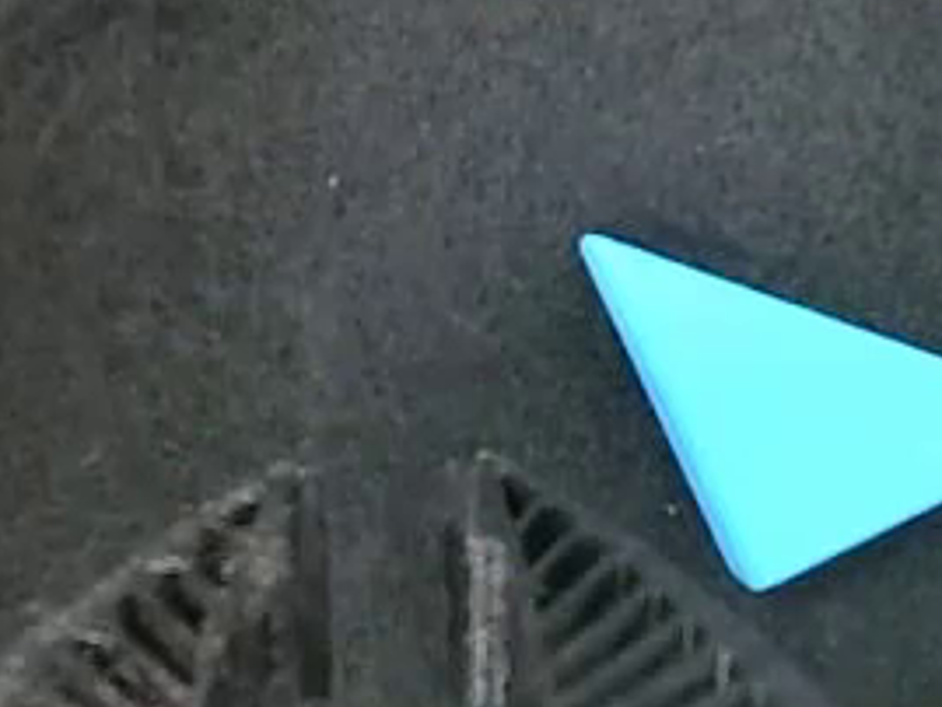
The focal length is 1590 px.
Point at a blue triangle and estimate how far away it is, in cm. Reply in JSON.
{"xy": [817, 435], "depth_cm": 13.7}
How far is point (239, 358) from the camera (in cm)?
14.2
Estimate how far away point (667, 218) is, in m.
0.144
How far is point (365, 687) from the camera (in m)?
0.144
